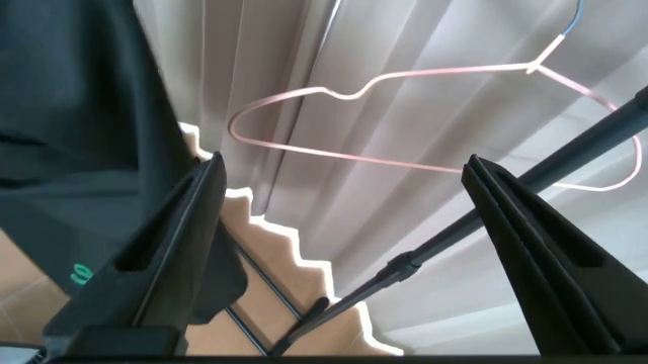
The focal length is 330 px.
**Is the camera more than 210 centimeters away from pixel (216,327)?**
no

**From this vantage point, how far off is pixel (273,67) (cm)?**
about 78 centimeters

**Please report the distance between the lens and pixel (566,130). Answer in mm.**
about 446 millimeters

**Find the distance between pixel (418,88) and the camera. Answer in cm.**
about 56 centimeters

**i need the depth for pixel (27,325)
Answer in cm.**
about 102 centimeters

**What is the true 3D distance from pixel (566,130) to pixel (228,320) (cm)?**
about 106 centimeters

